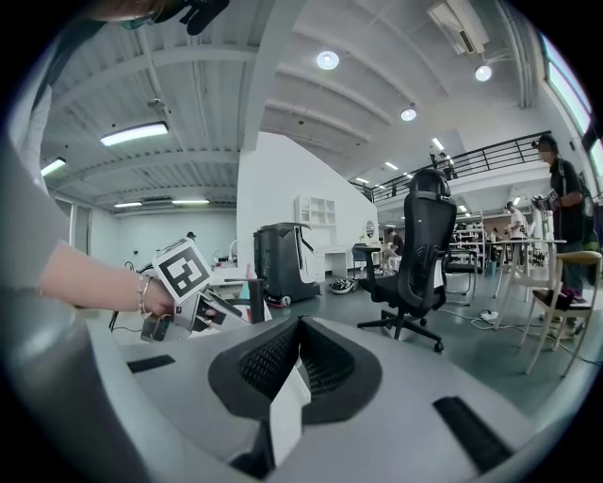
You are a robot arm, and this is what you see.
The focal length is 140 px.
Operator: Does point [325, 308] or point [266, 266] sit farther from the camera? Tell me briefly.
Robot: Point [266, 266] is further away.
Operator: camera to point [320, 165] distance pls
Tell me briefly.
Robot: Somewhere near 358 centimetres.
Operator: Estimate the real-world distance between point [243, 218] and point [213, 141]. Tell me briefly.
Robot: Just about 151 centimetres.
Operator: Need depth of point [230, 193] from the camera. Tell me briefly.
Robot: About 377 centimetres from the camera.
